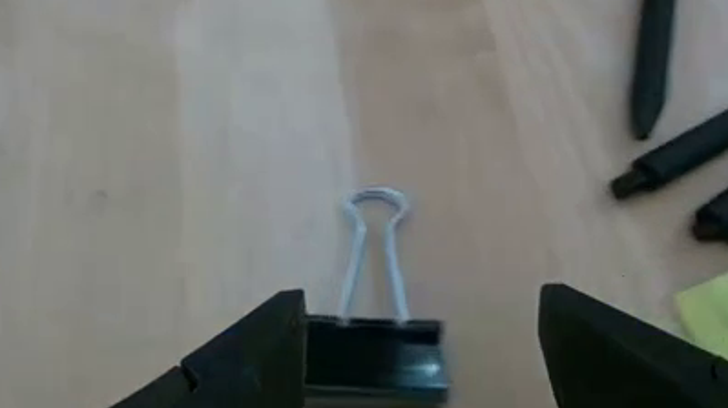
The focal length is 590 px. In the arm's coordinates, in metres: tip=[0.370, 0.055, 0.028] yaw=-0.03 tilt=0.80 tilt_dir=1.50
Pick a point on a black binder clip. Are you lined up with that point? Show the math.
Black binder clip: pixel (374, 365)
Spot straight below the gripper: (405, 337)
Gap right in the image ≈ -0.007 m
Gap up in the image ≈ -0.006 m
Image right, in the arm's axes = (cos(yaw), sin(yaw)) = (cos(-0.03), sin(-0.03)) = (1.000, -0.030)
Image up, in the arm's axes = (-sin(yaw), cos(yaw)) = (0.030, 1.000)
Move = gap right × image right + gap up × image up = -0.007 × (1.000, -0.030) + (-0.006) × (0.030, 1.000) = (-0.007, -0.006) m
Target = tip + move = (0.370, 0.055) + (-0.007, -0.006) = (0.363, 0.049) m
Distance to move = √((-0.007)² + (-0.006)²) = 0.009 m
Lined up (within 0.02 m)? 0.009 < 0.02, so yes
